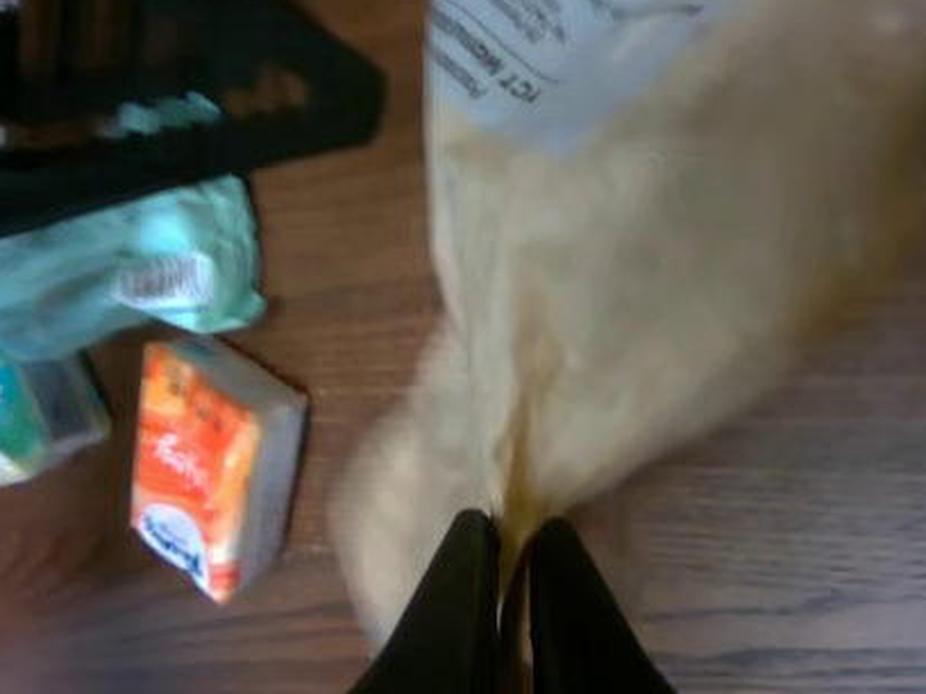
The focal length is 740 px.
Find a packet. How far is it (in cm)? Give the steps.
Pixel: (219, 429)
Edges: (202, 588), (229, 350)
Span in the image = sqrt((229 - 202)**2 + (588 - 350)**2) = 240 px
Actual span ~ 7.9 cm
Depth = focal length * actual span / span in the image = 740 * 7.9 / 240 = 24.4 cm
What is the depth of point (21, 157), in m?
0.11
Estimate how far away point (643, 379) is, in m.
0.18
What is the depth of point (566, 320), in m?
0.18
